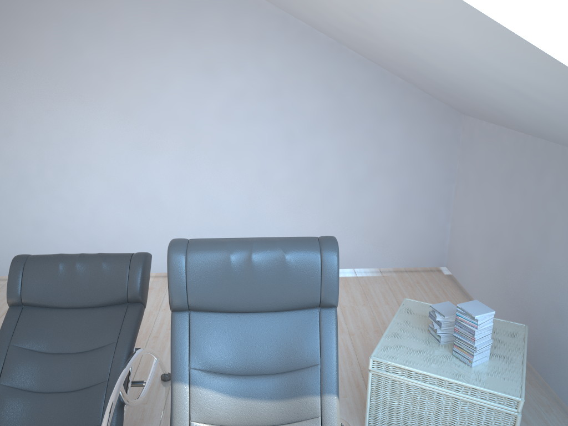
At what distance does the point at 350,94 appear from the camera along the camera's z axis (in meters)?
4.21

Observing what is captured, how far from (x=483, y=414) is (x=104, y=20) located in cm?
381

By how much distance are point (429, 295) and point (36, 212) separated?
3559 mm

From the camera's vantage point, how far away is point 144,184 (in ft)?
14.3

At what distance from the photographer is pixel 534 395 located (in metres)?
3.06

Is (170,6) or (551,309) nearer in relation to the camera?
(551,309)

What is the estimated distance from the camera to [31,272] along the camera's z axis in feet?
8.74

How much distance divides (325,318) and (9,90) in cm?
346

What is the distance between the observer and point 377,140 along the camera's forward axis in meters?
4.35

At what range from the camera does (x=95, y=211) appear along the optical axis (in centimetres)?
442

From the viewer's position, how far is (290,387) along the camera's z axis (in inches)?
78.8

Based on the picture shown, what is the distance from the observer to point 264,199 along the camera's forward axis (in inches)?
176

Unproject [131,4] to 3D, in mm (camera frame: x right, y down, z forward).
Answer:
(-1214, -1655, 3908)

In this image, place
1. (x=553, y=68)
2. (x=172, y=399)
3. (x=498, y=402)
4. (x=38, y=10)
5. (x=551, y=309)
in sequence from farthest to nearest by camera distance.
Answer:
(x=38, y=10) → (x=551, y=309) → (x=498, y=402) → (x=172, y=399) → (x=553, y=68)

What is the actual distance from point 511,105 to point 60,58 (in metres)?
3.41

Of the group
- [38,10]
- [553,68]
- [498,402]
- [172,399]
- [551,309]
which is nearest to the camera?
[553,68]

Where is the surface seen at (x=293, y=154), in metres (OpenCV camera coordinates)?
(0.09, -0.52, 4.35)

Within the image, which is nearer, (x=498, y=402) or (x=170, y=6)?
(x=498, y=402)

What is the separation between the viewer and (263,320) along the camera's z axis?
2.11 metres

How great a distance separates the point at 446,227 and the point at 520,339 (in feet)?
6.56

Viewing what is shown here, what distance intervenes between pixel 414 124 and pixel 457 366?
2.41 metres

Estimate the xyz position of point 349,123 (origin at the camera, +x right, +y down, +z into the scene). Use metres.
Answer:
(0.57, -0.78, 4.29)

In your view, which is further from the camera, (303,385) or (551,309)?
(551,309)
